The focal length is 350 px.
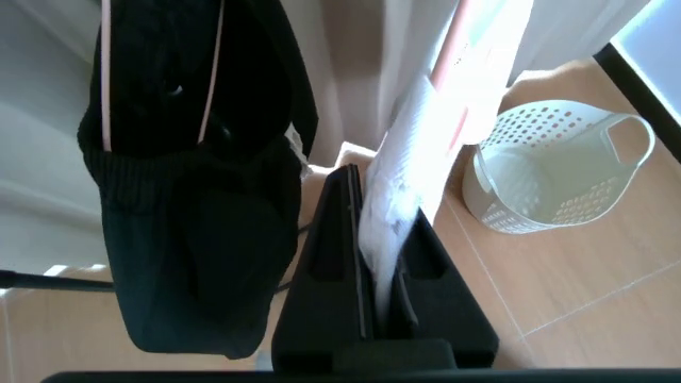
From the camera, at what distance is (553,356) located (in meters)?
1.103

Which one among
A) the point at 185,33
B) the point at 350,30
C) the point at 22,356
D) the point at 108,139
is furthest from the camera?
the point at 22,356

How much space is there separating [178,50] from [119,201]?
0.478 ft

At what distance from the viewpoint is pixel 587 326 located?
112.3cm

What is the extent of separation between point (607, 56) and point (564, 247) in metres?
0.678

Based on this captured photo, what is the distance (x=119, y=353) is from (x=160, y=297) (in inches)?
50.18

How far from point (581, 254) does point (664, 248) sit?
271mm

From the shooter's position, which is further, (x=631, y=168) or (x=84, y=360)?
(x=84, y=360)

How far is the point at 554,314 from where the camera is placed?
3.748ft

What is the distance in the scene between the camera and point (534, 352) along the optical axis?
1111 millimetres

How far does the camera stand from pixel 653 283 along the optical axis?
114.6 cm

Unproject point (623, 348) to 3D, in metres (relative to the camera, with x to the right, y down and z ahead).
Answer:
(0.907, 0.505, 1.095)

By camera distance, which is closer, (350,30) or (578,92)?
(350,30)

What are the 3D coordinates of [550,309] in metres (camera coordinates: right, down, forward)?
(0.710, 0.397, 1.149)

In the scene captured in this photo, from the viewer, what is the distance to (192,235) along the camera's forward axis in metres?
0.273

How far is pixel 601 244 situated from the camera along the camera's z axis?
1199 mm

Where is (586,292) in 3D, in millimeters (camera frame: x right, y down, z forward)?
(836, 343, 1155)

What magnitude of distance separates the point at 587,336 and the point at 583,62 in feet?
3.177

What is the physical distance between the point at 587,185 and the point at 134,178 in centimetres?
110.6

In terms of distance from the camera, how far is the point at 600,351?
1097 millimetres

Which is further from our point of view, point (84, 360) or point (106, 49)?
point (84, 360)

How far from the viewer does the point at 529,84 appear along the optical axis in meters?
1.280

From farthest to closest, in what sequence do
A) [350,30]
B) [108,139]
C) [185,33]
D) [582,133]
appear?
[582,133] > [350,30] > [185,33] > [108,139]
